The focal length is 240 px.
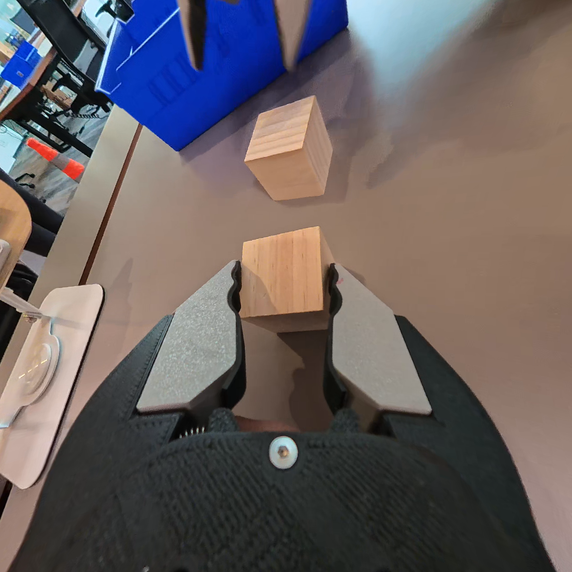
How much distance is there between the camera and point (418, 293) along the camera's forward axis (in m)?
0.150

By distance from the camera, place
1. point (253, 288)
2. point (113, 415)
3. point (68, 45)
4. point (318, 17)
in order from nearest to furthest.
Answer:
point (113, 415)
point (253, 288)
point (318, 17)
point (68, 45)

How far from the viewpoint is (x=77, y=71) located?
1938 mm

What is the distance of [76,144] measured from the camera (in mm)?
2252

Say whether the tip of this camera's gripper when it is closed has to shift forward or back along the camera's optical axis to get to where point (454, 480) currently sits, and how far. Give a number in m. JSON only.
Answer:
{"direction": "back", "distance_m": 0.104}

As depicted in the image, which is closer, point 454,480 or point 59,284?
point 454,480

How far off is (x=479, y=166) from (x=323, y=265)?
0.419 ft

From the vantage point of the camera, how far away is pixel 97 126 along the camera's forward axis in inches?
128.99

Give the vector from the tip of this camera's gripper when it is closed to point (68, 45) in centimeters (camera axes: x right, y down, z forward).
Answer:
(-174.0, -190.6, 176.3)

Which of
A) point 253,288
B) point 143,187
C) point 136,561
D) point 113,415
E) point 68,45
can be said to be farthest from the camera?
point 68,45

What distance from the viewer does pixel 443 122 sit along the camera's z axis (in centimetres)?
18.1

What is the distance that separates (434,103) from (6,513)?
1.869 feet

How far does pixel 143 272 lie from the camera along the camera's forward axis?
28.9cm

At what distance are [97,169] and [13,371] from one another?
38.2 cm

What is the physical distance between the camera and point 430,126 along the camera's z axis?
0.184 meters

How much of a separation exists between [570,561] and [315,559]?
137 mm

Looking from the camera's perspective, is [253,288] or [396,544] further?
[253,288]

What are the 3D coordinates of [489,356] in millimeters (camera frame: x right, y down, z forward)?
(106, 37, 125)

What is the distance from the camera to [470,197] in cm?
15.5

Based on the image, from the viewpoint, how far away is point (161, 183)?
345mm

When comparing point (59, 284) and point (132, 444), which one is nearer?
point (132, 444)

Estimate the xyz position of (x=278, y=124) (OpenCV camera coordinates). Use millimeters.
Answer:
(-6, -126, 186)

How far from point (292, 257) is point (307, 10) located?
12.9 cm

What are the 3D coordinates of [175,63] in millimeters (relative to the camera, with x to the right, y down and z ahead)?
(-121, -242, 262)

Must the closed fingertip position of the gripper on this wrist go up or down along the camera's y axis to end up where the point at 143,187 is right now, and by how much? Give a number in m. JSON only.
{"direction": "up", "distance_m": 0.135}

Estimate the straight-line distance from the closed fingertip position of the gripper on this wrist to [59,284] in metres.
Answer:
0.426

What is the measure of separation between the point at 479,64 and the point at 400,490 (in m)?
0.280
